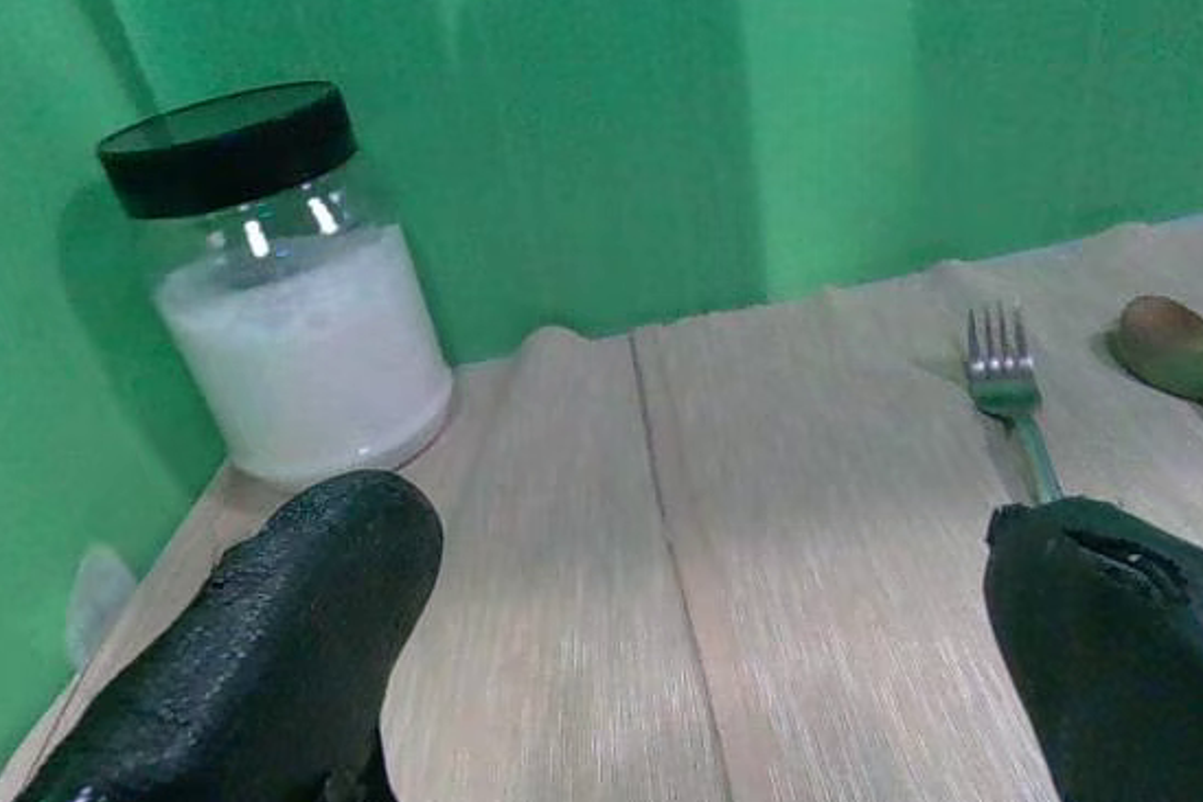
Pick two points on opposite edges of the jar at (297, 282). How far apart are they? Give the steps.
True size ~ 10.8 cm
Endpoints: (169, 332), (406, 241)
Size in pixels = sqrt((406 - 169)**2 + (332 - 241)**2) = 254 px
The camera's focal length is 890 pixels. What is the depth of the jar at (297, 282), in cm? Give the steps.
Distance = focal length * true size / size in pixels = 890 * 10.8 / 254 = 37.8 cm
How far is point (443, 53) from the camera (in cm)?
41.1
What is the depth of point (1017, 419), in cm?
35.7
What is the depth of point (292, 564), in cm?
7.6
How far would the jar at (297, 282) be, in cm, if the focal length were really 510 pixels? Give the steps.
Distance = focal length * true size / size in pixels = 510 * 10.8 / 254 = 21.7 cm
